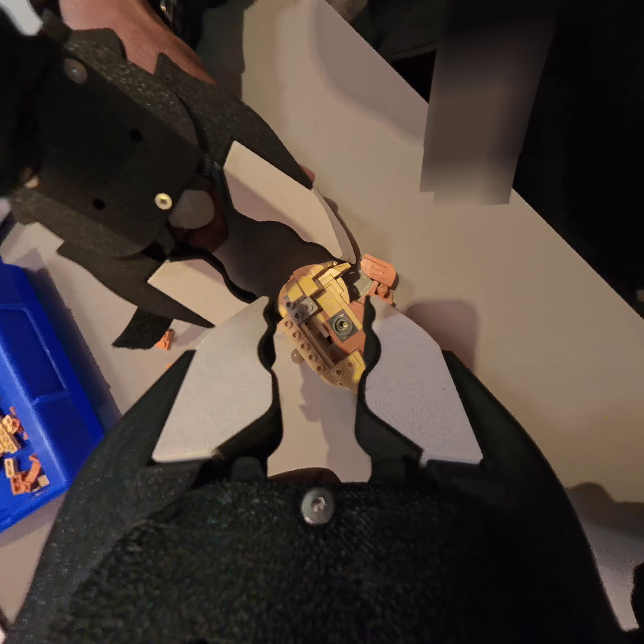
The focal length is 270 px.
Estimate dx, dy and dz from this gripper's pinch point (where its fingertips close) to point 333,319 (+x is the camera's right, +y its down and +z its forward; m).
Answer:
(0.008, 0.009, 0.020)

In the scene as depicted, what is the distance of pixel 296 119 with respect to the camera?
201 millimetres

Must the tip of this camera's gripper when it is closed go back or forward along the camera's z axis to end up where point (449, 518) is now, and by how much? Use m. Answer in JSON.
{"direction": "back", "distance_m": 0.095}

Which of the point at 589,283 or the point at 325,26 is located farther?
the point at 325,26

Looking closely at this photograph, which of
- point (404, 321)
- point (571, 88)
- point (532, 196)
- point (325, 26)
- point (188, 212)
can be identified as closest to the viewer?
point (404, 321)

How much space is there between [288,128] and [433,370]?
20.8 centimetres

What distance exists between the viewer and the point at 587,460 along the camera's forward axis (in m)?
0.17

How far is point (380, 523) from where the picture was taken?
0.05 m

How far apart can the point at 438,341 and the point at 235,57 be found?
0.861 feet

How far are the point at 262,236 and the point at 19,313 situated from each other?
0.636ft

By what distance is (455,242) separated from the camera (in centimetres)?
18.6

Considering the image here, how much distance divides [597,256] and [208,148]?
31.4 cm

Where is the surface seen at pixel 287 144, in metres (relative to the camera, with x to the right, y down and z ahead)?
(-0.026, -0.133, 0.202)

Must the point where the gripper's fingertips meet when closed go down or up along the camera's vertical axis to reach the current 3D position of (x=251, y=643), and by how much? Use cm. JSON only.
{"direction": "down", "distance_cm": 5.4}

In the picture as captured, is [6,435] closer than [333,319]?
No

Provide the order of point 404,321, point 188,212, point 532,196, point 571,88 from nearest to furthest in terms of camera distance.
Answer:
point 404,321, point 188,212, point 571,88, point 532,196

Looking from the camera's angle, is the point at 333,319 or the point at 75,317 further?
the point at 75,317

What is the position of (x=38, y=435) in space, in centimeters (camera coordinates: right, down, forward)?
(-19.2, 7.7, 18.3)

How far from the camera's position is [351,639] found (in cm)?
3.6

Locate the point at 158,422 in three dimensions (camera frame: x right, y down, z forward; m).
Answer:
(-0.041, 0.025, 0.068)

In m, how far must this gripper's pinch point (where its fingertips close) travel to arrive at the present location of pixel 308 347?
0.03

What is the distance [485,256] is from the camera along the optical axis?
0.18 meters

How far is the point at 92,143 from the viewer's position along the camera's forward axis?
9.9 centimetres

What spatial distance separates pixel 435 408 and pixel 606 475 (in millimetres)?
199

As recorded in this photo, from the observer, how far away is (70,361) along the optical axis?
0.24 metres

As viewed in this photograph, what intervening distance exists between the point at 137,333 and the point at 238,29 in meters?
0.24

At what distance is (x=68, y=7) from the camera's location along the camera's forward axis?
123mm
